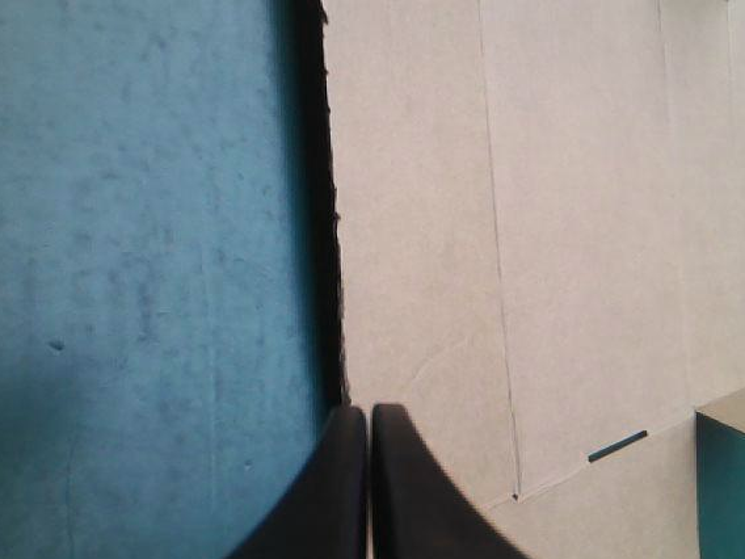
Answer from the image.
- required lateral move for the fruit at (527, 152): not in view
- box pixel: (580, 236)
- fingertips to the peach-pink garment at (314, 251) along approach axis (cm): no peach-pink garment in view
